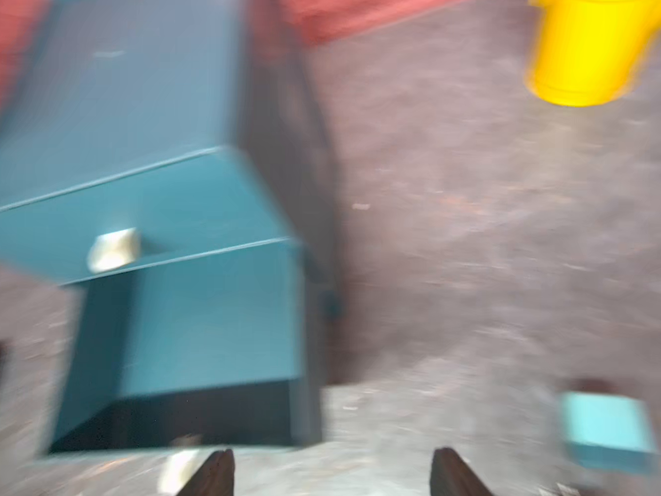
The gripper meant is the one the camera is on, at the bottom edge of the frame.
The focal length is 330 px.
Counting only the direction the gripper points, the yellow bucket at (598, 25) is ahead of the jaw tips by 28 centimetres.
Relative to the jaws, the side-to-side position of the yellow bucket at (598, 25) is 23 centimetres right.
In the tool frame, the up-or-down offset from the tool line to the yellow bucket at (598, 25) is 14 centimetres up.
